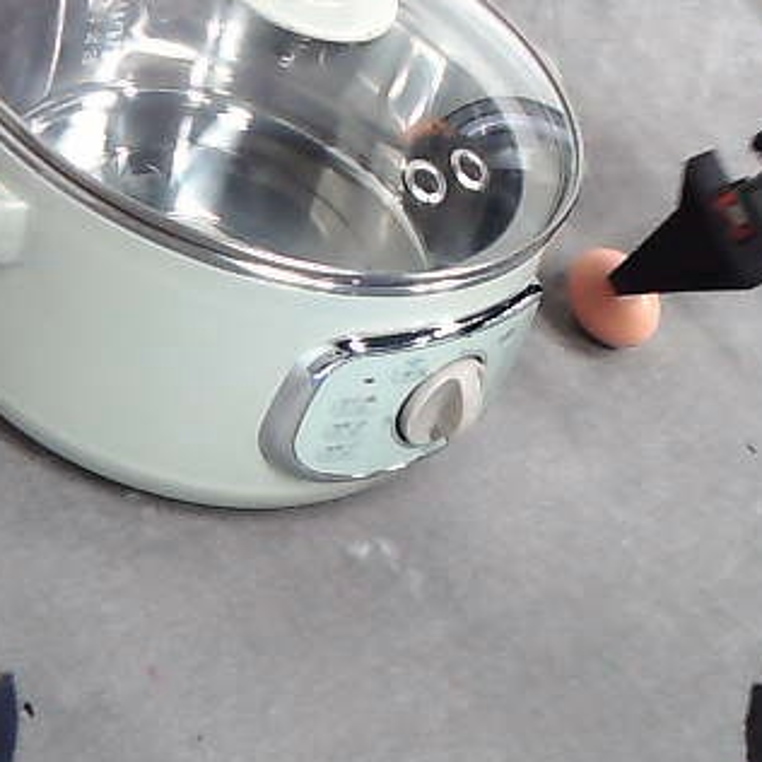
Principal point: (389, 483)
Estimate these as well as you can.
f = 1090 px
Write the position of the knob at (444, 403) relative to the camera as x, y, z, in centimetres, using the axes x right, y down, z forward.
(2.0, -2.9, 39.5)
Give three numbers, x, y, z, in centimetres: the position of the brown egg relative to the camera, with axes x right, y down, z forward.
(12.0, -8.6, 57.6)
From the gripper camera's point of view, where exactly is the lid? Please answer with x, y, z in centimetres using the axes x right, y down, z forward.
(-10.0, -18.0, 45.9)
